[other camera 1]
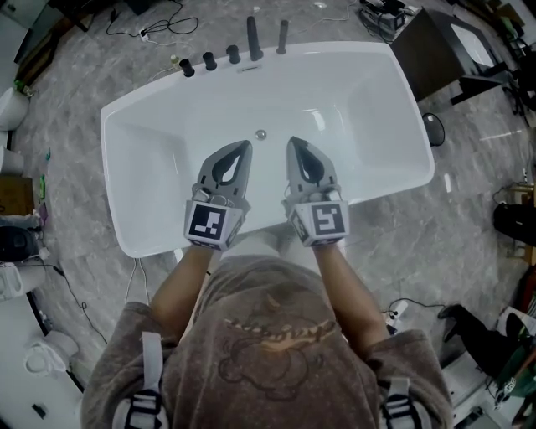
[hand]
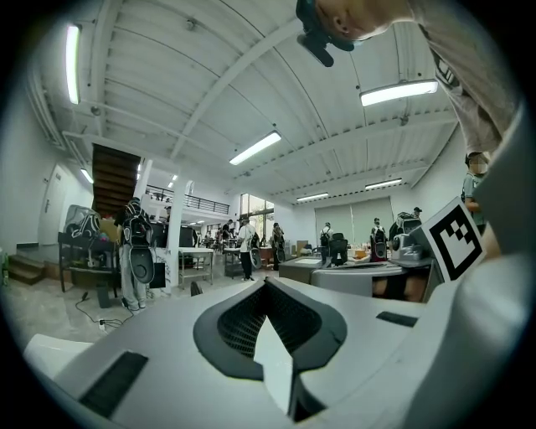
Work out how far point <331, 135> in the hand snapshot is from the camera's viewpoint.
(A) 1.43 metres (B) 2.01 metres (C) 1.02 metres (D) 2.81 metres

B

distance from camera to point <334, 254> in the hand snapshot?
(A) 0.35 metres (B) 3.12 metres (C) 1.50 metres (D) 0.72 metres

B

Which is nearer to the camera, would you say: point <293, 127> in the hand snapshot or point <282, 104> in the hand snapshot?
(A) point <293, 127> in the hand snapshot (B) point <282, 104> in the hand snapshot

B

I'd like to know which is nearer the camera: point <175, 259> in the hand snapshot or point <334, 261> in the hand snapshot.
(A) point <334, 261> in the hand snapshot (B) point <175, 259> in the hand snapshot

B

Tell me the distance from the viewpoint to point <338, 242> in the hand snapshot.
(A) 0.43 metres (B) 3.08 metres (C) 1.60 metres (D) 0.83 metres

B

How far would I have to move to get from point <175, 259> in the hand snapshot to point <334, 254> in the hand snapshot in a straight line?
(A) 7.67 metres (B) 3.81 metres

B

